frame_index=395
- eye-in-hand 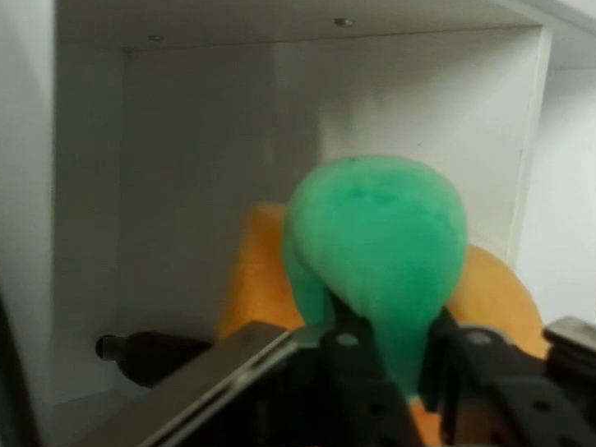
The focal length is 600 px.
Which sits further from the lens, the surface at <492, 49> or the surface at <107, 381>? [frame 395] My answer is the surface at <107, 381>.
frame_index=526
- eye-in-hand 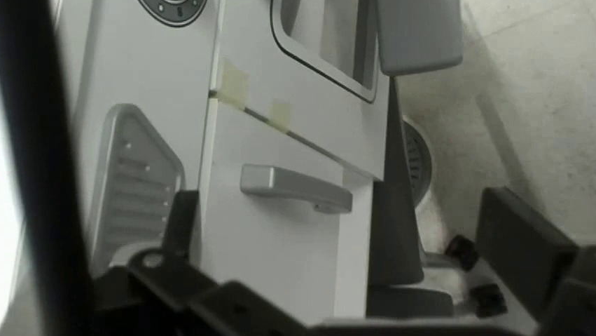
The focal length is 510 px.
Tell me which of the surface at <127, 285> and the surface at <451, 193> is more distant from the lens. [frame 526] It's the surface at <451, 193>.
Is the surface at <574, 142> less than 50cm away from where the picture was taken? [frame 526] No
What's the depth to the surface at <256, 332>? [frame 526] 8.5cm or so.
